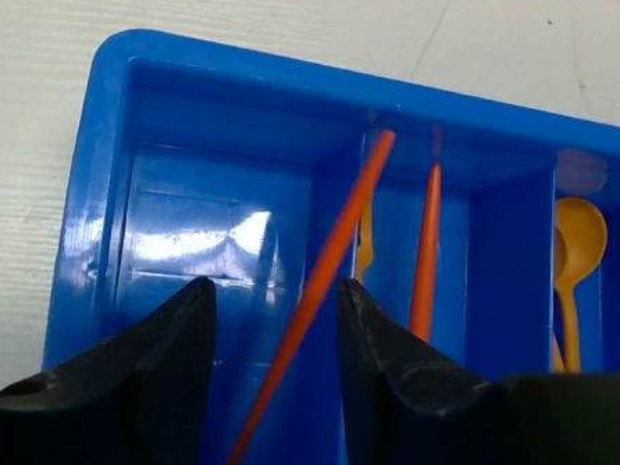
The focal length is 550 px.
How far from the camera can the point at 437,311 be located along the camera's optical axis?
260 mm

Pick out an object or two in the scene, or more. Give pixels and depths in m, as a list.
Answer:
- thin orange stick (324, 265): 0.197 m
- orange spoon (577, 243): 0.267 m

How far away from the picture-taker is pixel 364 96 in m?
0.17

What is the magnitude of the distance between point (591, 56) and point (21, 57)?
0.980 feet

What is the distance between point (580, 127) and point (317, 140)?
0.10 metres

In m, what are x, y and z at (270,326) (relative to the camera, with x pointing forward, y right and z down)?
(0.235, -0.017, 0.041)

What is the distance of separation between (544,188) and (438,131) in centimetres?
6.0

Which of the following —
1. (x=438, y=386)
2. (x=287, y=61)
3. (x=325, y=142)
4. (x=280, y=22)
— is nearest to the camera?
(x=438, y=386)

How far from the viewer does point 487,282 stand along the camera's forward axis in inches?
9.97

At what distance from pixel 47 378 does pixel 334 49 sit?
224 mm

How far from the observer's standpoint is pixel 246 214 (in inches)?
9.42

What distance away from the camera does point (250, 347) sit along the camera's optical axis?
0.759 feet

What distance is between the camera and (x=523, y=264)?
0.758ft

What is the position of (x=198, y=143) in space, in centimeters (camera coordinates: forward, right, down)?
(22.7, -4.7, -3.7)

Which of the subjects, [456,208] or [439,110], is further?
[456,208]

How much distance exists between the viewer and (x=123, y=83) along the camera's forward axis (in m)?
0.15

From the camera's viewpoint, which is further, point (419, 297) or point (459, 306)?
point (459, 306)

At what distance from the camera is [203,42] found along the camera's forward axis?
0.525 feet
